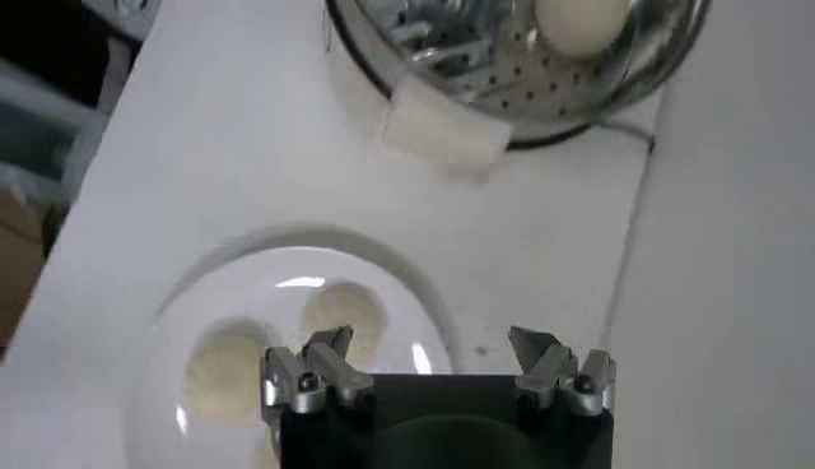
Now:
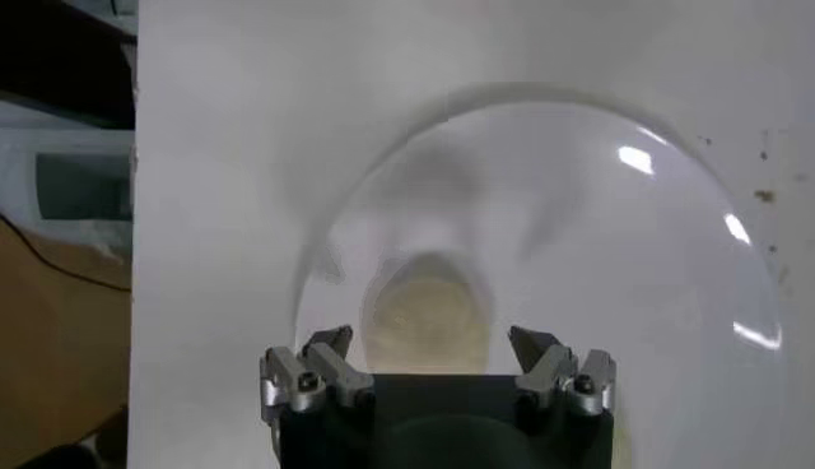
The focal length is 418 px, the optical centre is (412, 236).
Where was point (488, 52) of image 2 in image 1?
[347, 204]
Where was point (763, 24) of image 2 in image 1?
[524, 235]
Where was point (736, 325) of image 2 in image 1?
hidden
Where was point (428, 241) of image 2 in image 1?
[267, 318]
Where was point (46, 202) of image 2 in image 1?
out of view
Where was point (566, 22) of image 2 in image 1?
[403, 198]
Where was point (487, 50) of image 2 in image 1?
[346, 202]
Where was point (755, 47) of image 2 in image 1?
[516, 248]
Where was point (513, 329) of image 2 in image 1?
on the gripper
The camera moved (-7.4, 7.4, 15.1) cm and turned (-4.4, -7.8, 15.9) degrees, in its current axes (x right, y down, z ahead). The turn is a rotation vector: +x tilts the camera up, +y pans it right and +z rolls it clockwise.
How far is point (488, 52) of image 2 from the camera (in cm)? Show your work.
Match in image 1: (347, 204)
Lens distortion: small
Without the rotation = (347, 204) rotated by (4.4, 7.8, -15.9) degrees = (393, 184)
Disparity in y = 184 − 52 = 132 px
Pixels from centre = 184 − 236 = -52 px
Depth = (focal length × move down − pixels from centre × move ahead) / disparity = (418 × 7.4 − (-52) × 15.1) / 132 = (3093.2 − (-785.2)) / 132 = 3878.4 / 132 = 29.4 cm
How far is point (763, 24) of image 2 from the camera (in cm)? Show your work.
Match in image 1: (524, 235)
Lens distortion: small
Without the rotation = (524, 235) rotated by (4.4, 7.8, -15.9) degrees = (578, 162)
Disparity in x = 578 − 763 = -185 px
Pixels from centre = 578 − 412 = 166 px
Depth = (focal length × move right − pixels from centre × move ahead) / disparity = (418 × (-7.4) − 166 × 15.1) / (-185) = (-3093.2 − 2506.6) / (-185) = -5599.8 / (-185) = 30.3 cm
